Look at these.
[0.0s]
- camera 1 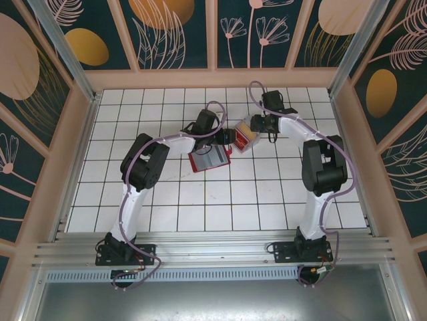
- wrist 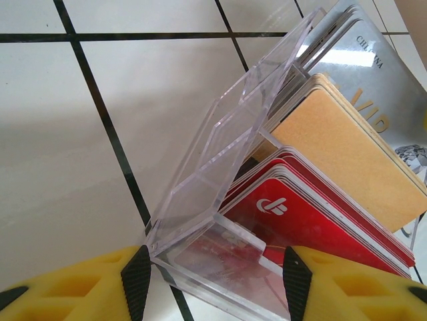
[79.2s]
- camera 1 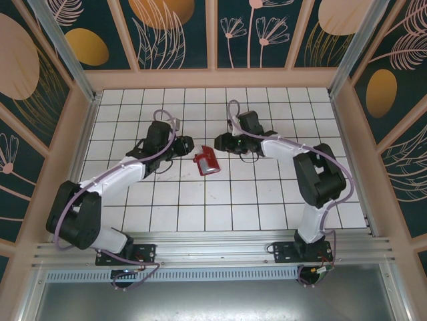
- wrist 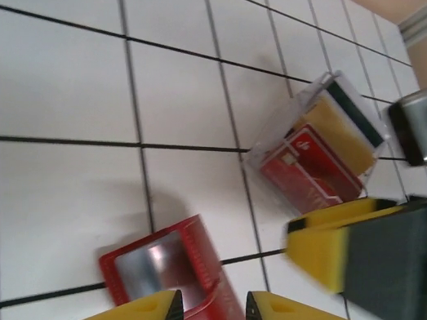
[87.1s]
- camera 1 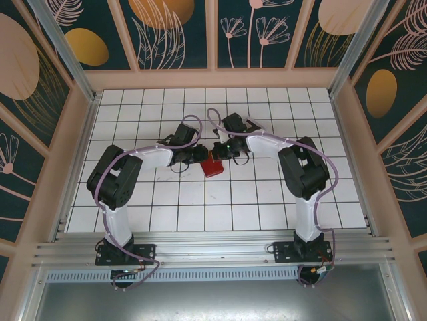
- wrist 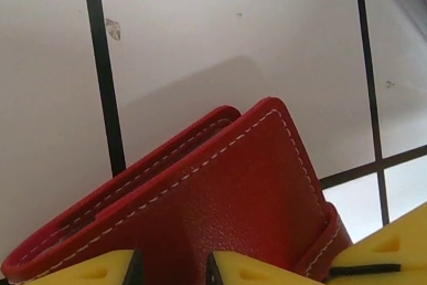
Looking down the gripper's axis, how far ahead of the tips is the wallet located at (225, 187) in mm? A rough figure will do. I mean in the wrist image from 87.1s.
16
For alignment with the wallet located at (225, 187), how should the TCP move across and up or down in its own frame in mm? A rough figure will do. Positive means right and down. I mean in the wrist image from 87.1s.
12, -10
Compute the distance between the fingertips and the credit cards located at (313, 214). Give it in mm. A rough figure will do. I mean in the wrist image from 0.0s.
37
